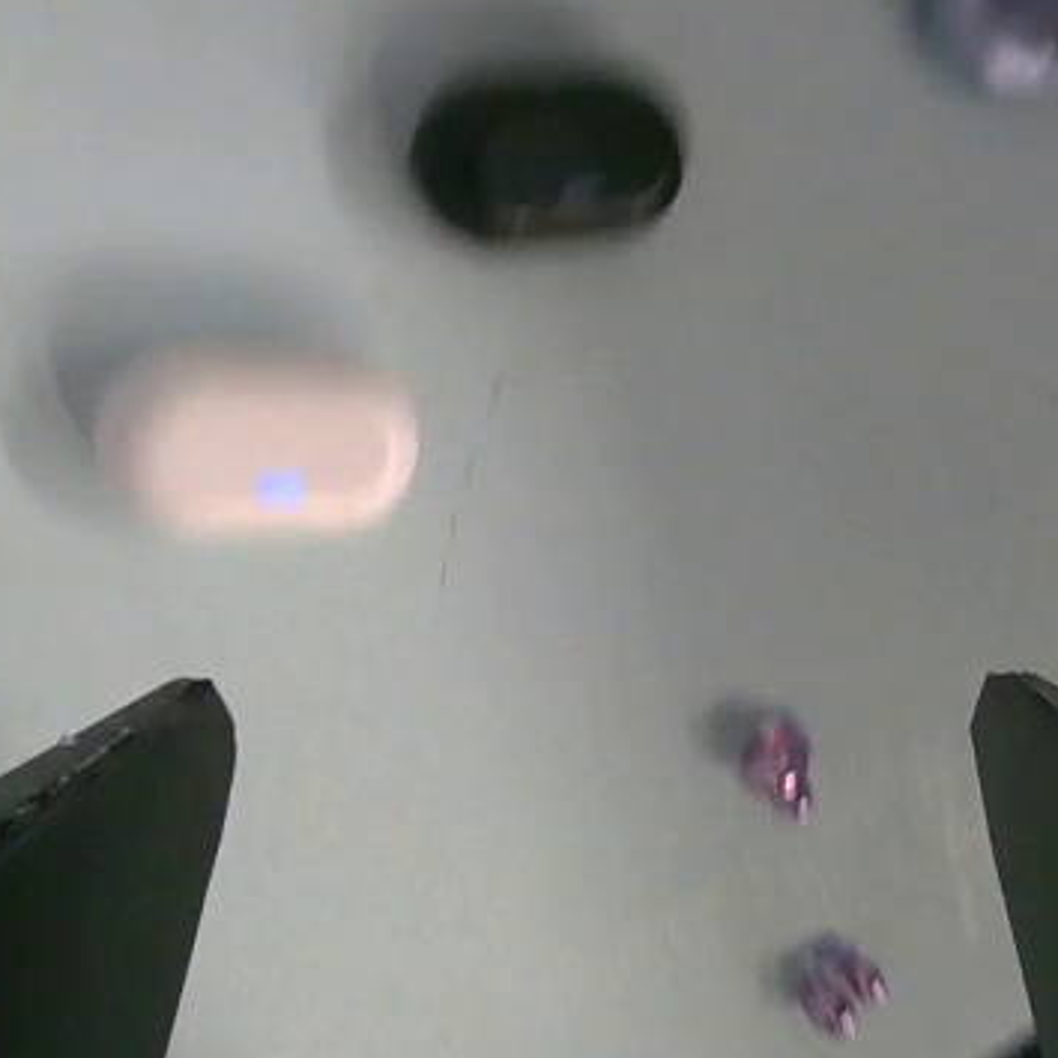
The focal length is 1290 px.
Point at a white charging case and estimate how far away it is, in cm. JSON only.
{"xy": [258, 446], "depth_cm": 26.4}
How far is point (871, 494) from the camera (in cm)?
38.2
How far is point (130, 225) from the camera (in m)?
0.264
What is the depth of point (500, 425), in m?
0.316
